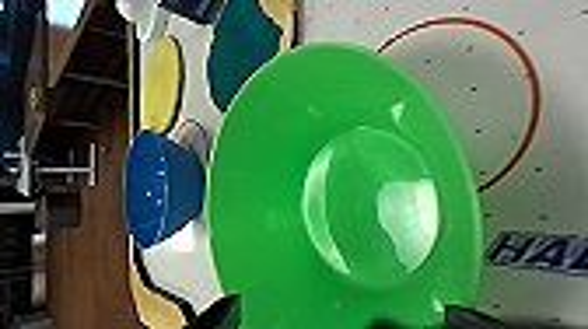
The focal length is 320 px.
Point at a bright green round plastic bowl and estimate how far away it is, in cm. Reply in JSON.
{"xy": [344, 208], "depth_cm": 23.6}
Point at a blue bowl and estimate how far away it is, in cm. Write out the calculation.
Location: (173, 187)
Opposite edges: (166, 141), (166, 236)
Span in pixels = 236 − 141 = 95 px
Real span ≈ 11.2 cm
Depth = focal length × real span ÷ span in pixels = 320 × 11.2 ÷ 95 = 37.7 cm
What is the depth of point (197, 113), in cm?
44.5
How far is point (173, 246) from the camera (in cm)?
49.6
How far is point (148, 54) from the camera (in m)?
0.58
